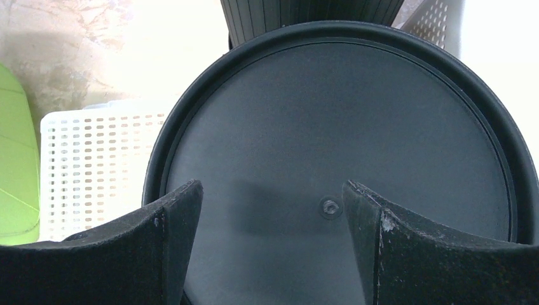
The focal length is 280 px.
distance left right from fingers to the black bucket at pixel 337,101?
right 4.3 cm
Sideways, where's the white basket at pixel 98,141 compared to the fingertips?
left 22.1 cm
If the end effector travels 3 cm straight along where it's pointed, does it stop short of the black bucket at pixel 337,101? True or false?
true
